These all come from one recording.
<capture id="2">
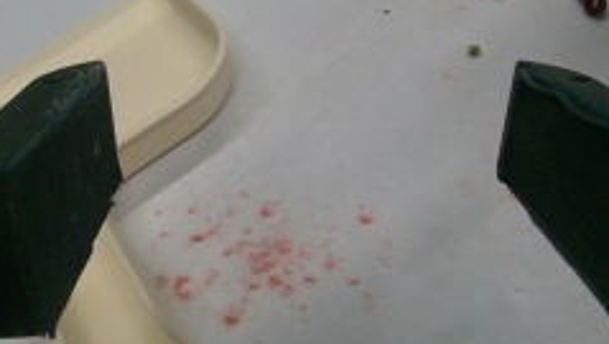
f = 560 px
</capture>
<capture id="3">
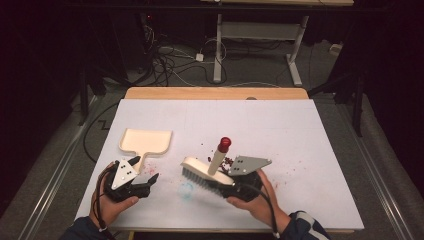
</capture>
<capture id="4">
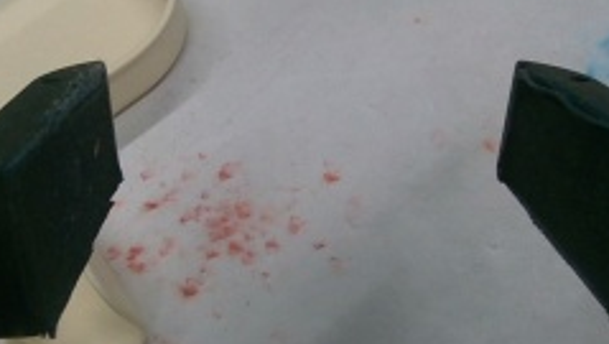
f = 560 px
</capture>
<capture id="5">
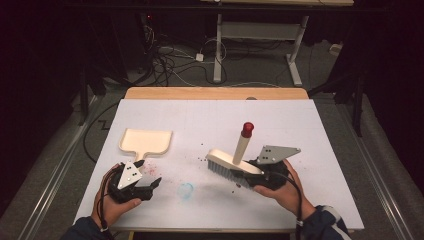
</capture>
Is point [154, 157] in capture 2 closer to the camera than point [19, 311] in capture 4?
No.
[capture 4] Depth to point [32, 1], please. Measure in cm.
22
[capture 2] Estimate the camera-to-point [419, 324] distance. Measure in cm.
16
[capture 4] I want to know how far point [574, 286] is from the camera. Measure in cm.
14
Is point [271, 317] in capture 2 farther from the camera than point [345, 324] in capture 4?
Yes.
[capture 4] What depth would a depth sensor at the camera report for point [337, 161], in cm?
16
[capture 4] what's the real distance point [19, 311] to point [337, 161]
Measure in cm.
10
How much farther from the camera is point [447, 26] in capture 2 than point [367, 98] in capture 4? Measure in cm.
4
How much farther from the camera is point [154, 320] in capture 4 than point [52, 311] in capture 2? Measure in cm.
7
